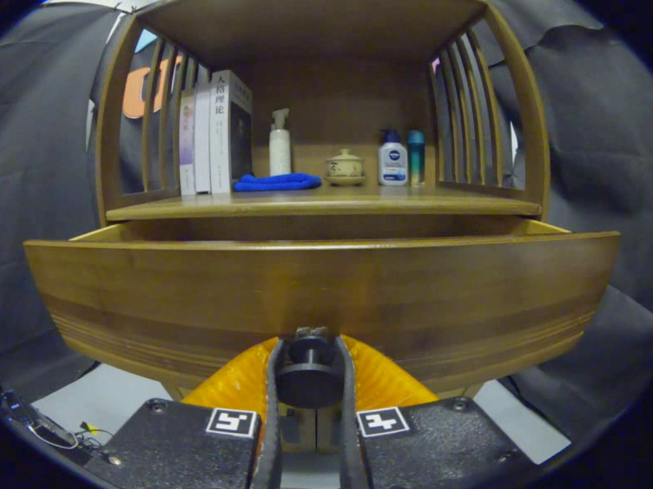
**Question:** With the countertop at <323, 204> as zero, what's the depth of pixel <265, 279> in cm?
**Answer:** -10.1 cm

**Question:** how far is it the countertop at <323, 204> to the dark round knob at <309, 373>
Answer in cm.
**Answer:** 17.4 cm

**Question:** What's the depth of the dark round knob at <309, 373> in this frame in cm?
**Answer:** 10.3 cm

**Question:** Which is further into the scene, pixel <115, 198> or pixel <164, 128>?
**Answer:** Pixel <164, 128>

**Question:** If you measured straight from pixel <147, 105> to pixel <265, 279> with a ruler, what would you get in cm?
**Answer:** 41.3 cm

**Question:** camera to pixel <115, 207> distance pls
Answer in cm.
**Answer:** 26.7 cm

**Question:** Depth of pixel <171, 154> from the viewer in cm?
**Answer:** 40.0 cm

